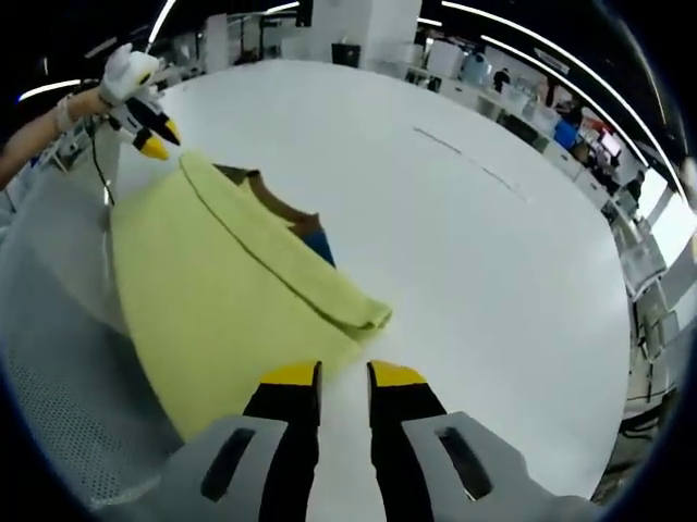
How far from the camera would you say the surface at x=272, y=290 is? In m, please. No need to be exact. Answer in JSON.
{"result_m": 0.17}
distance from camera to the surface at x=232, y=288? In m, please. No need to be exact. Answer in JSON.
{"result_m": 0.17}
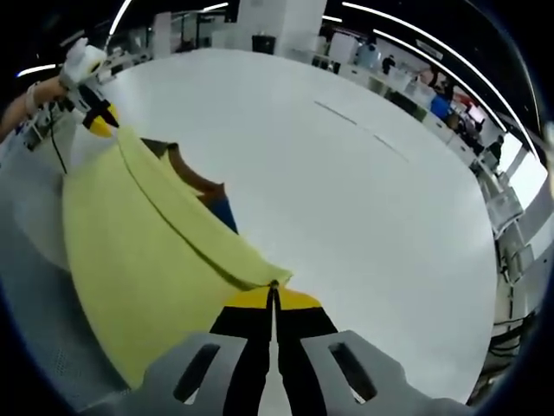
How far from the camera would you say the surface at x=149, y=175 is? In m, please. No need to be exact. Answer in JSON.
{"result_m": 0.19}
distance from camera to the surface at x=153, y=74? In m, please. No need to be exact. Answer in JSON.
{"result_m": 0.54}
